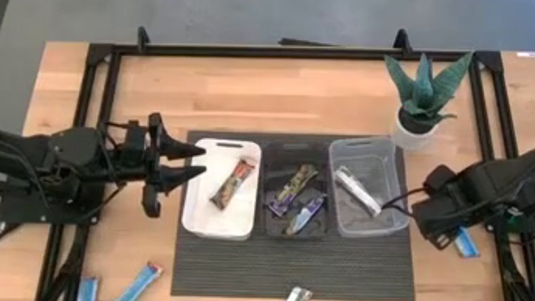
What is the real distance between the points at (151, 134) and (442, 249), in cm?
55.8
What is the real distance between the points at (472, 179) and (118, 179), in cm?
55.9
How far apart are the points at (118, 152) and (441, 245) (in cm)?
58.6
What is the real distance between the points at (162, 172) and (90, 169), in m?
0.107
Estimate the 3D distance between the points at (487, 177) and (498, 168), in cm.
2.1
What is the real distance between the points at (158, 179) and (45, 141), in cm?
19.9
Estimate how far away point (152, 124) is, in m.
0.841
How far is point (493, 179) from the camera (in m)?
0.733
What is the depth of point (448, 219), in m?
0.800
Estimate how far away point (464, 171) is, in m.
0.769
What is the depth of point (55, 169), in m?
0.795
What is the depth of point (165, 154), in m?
0.860
